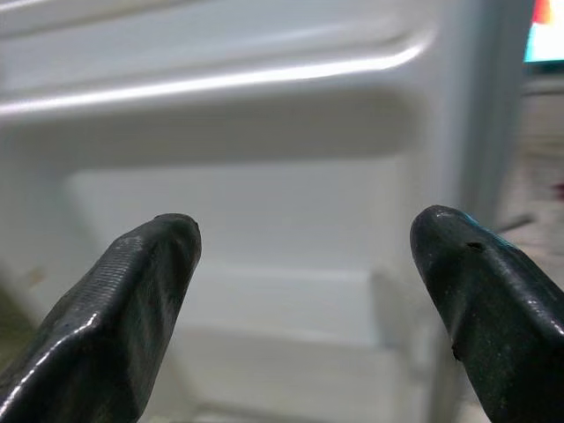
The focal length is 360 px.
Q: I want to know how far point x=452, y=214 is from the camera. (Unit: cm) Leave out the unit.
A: 9
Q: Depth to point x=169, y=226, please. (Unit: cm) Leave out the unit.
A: 9
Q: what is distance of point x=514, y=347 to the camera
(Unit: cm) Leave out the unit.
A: 6
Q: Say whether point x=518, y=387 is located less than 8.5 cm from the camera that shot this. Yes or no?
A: yes
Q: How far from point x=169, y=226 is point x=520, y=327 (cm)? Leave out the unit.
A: 7
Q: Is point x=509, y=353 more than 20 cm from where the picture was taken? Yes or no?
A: no
